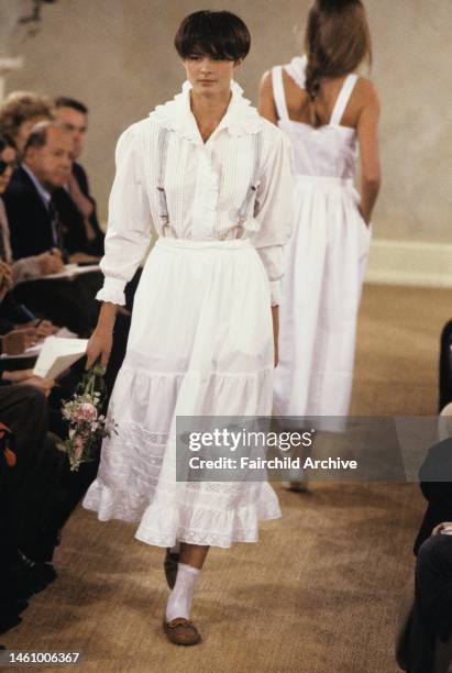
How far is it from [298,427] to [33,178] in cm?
208

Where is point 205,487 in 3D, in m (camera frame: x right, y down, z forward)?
(-0.05, 0.39, 6.41)

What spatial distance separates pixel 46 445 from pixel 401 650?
153 centimetres

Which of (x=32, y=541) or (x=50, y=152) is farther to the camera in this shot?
(x=50, y=152)

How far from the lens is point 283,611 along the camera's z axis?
22.9 ft

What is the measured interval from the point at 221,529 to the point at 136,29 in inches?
455

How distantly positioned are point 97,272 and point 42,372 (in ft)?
9.76

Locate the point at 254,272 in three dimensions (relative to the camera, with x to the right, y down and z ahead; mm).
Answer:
(74, -167, 6426)

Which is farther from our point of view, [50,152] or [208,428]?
[50,152]

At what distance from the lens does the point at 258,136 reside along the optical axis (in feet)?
20.7

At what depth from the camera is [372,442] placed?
10320 millimetres

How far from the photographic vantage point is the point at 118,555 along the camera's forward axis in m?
7.67

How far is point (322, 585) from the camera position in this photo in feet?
24.3

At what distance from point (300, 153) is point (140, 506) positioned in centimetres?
252

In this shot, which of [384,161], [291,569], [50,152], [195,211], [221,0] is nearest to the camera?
[195,211]

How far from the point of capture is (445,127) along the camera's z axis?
18.4 meters

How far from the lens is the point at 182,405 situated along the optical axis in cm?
635

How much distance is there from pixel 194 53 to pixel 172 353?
0.79 metres

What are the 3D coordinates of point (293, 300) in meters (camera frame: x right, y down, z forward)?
(0.25, -0.13, 9.07)

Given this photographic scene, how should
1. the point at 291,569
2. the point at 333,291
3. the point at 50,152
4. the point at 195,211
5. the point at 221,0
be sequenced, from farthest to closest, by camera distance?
the point at 221,0 → the point at 50,152 → the point at 333,291 → the point at 291,569 → the point at 195,211

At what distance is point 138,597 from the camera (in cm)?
710

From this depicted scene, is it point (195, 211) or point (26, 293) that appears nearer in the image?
point (195, 211)

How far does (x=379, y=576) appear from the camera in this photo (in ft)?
24.8
